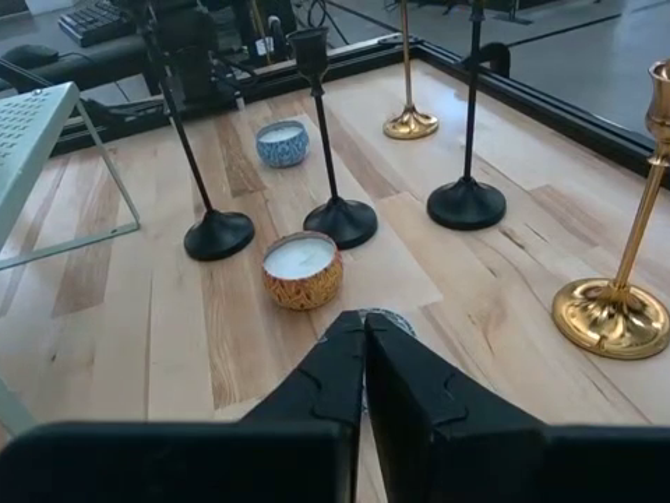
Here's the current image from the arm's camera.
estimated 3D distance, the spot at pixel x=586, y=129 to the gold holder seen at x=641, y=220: 25cm
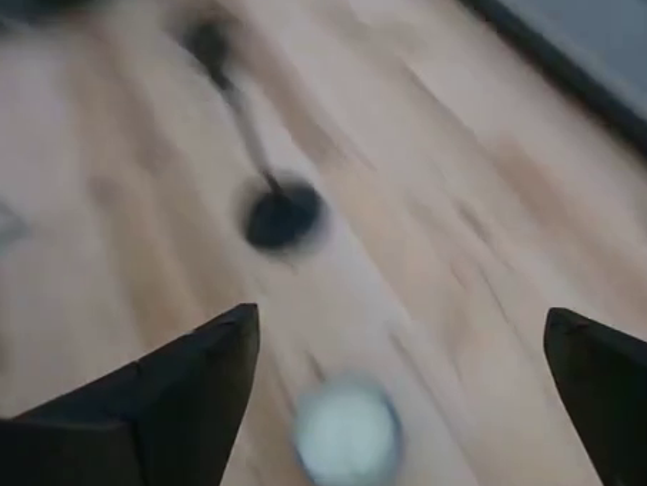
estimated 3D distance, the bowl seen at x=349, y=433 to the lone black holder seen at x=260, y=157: 24cm
